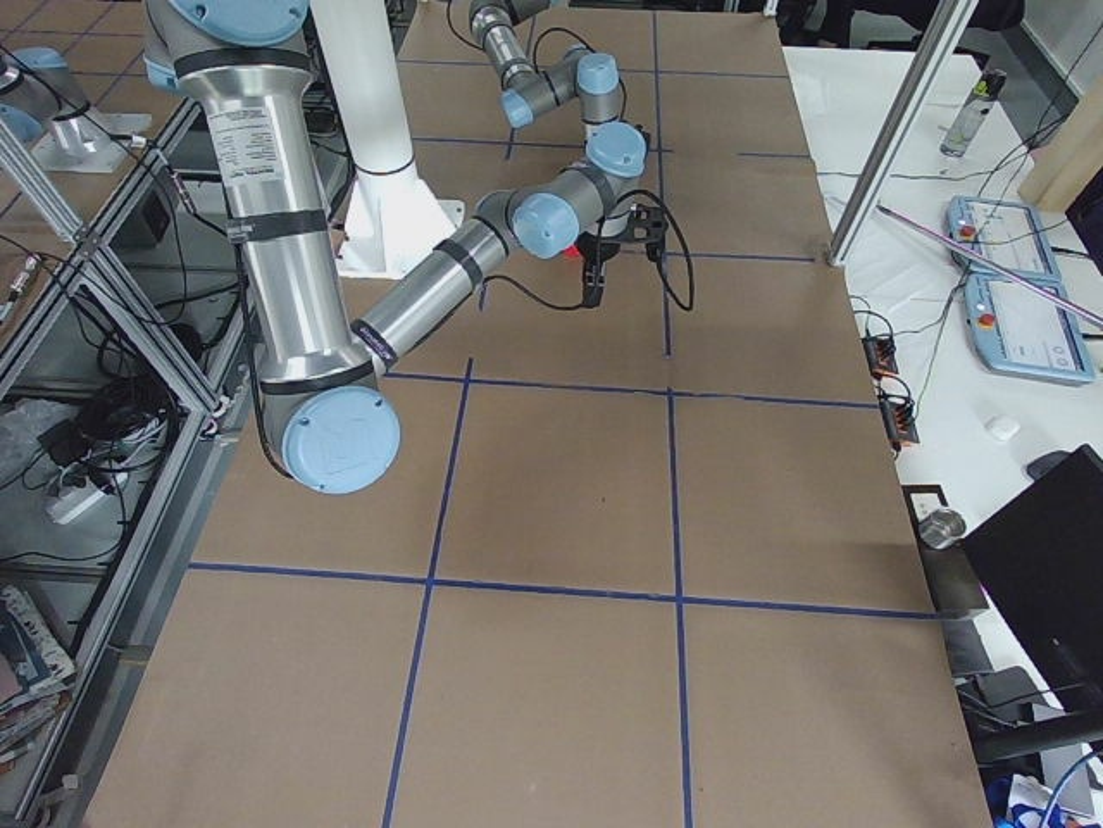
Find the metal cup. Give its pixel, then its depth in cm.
(940, 530), 108.6 cm
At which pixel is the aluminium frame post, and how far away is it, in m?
(916, 104), 1.115 m
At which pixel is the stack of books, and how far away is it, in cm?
(37, 677), 153.3 cm
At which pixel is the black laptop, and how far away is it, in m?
(1040, 563), 0.859 m
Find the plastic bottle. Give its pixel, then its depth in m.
(962, 135), 1.812 m
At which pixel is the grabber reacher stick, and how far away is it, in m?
(1033, 287), 1.501 m
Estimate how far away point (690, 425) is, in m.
1.19
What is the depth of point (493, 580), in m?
1.03
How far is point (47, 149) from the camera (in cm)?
172.1
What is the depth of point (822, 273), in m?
1.43
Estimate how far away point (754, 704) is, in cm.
92.3
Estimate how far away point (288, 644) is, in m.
0.97
